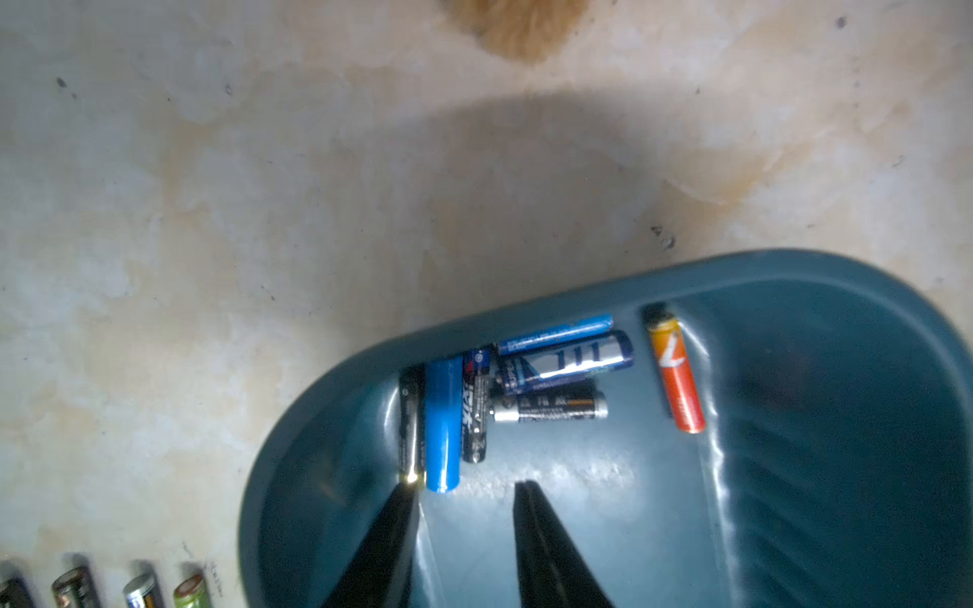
Prompt: Can you estimate how wide the thin battery at pixel 535,370 actually is (cm)?
Response: 1.3

Prompt: Length of the thin battery at pixel 535,370 (longest side) (cm)?
Response: 4.7

